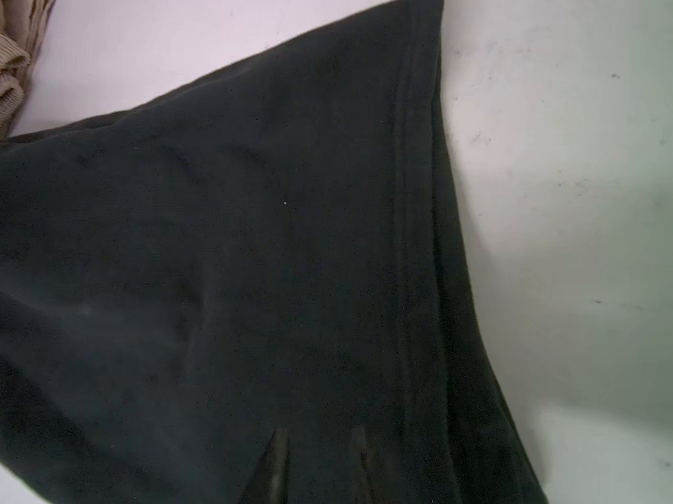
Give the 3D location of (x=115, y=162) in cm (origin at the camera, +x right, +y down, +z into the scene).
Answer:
(-15.4, -5.8, 21.6)

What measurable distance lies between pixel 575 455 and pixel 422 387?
6.8cm

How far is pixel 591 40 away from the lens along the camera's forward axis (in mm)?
183

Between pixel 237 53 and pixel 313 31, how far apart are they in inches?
3.27

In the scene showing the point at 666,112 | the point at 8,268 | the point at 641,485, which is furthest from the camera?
the point at 8,268

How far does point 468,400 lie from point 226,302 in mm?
131

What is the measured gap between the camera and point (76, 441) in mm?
187

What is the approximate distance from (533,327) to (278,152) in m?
0.165

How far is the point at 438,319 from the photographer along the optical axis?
0.532 ft

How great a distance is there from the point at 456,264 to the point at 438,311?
25 millimetres

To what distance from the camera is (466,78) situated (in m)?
0.197

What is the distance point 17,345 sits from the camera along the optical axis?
206mm

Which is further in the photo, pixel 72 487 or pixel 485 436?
pixel 72 487

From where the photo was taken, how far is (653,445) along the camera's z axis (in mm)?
138

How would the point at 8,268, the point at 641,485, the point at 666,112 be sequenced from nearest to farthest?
the point at 641,485, the point at 666,112, the point at 8,268

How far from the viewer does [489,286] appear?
16.8cm

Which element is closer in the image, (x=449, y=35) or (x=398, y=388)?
(x=398, y=388)

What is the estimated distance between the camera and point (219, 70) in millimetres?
239

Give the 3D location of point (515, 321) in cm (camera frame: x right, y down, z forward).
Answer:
(8.7, 3.2, 16.2)

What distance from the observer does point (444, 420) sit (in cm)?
15.0

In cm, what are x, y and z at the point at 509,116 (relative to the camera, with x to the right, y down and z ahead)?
(9.5, -7.0, 18.5)

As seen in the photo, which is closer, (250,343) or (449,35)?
(250,343)

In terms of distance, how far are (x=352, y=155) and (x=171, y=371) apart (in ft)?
0.508
